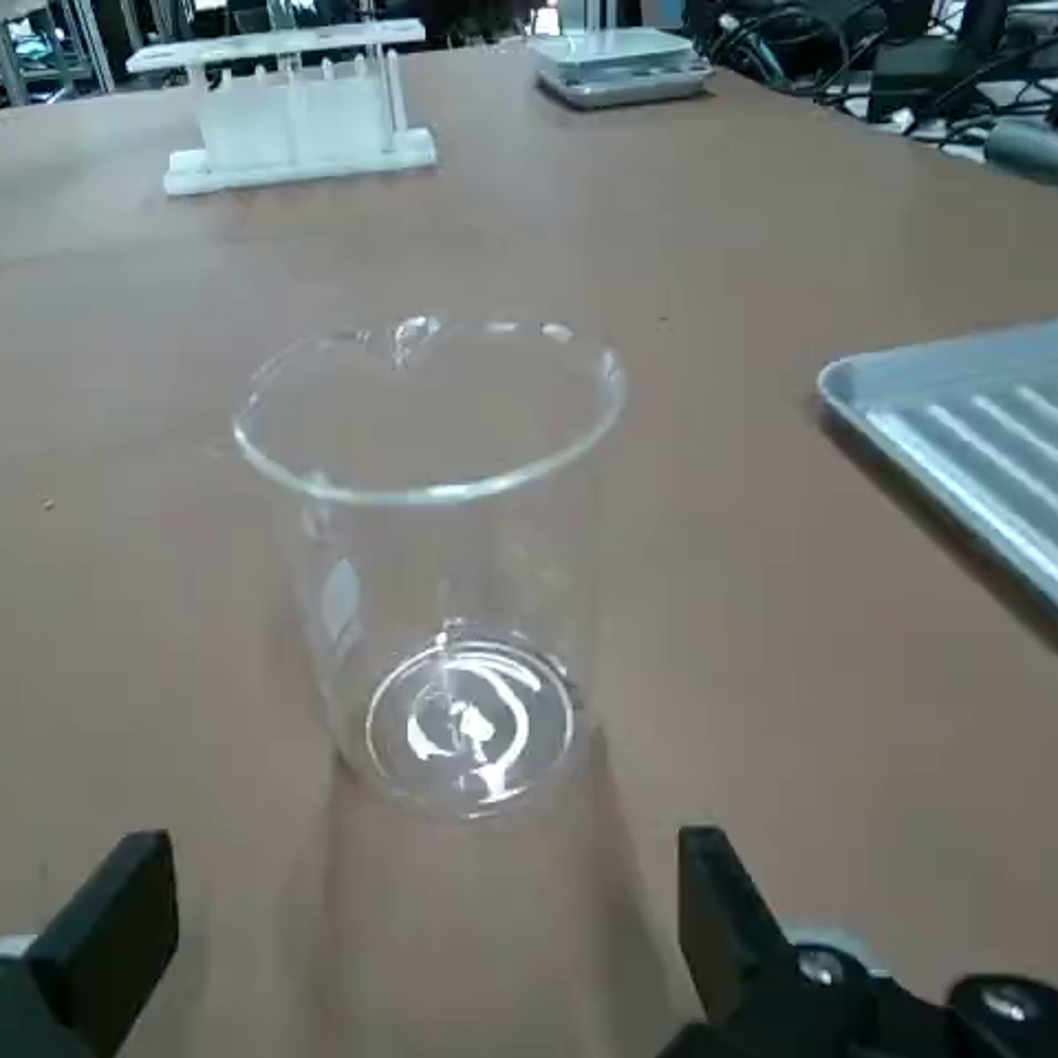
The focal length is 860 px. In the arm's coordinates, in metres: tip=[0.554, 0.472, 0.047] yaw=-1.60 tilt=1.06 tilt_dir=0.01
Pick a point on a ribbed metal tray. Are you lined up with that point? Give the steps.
Ribbed metal tray: pixel (1043, 430)
Where the gripper would land if it went straight down: (455, 949)
Gap right in the picture ~ 0.216 m
Gap up in the picture ~ 0.183 m
Picture right, in the arm's axes = (cos(yaw), sin(yaw)) = (cos(-1.60), sin(-1.60)) = (-0.029, -1.000)
Picture up, in the arm's axes = (-sin(yaw), cos(yaw)) = (1.000, -0.029)
Move = gap right * picture right + gap up * picture up = 0.216 * (-0.029, -1.000) + 0.183 * (1.000, -0.029) = (0.177, -0.221) m
Target = tip + move = (0.554, 0.472) + (0.177, -0.221) = (0.731, 0.251) m
Distance to move = sqrt(0.177**2 + (-0.221)**2) = 0.283 m
Lined up (within 0.02 m)? 0.283 >= 0.02, so no
